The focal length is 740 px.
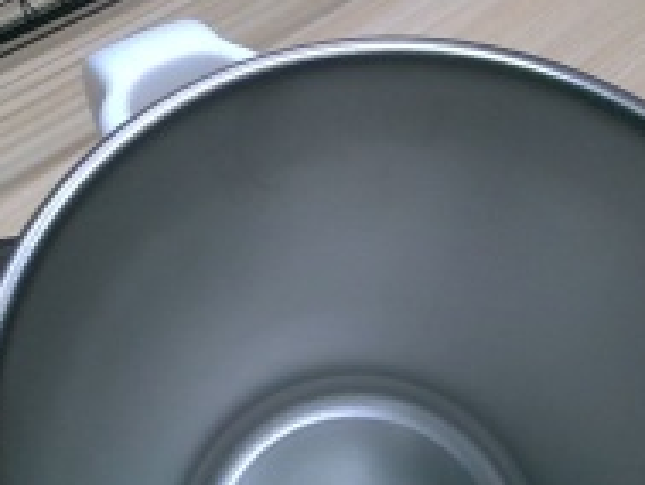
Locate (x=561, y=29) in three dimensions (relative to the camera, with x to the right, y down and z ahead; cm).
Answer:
(8.2, -7.3, 25.2)

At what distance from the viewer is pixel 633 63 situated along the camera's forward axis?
9.58 inches

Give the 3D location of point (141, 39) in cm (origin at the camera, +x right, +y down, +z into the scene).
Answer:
(-2.4, -2.7, 9.6)

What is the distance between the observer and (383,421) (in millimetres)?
108

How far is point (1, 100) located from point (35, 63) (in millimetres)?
18

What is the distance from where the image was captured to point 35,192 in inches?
8.23

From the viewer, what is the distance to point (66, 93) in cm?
23.1

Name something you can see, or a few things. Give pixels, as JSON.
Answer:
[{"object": "shiny steel cup", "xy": [435, 370]}, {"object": "small white handle", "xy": [151, 70]}]

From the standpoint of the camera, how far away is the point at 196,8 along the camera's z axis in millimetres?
254

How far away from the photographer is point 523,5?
0.849ft

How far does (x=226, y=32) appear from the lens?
9.74 inches

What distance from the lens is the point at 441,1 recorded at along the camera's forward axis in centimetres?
25.8
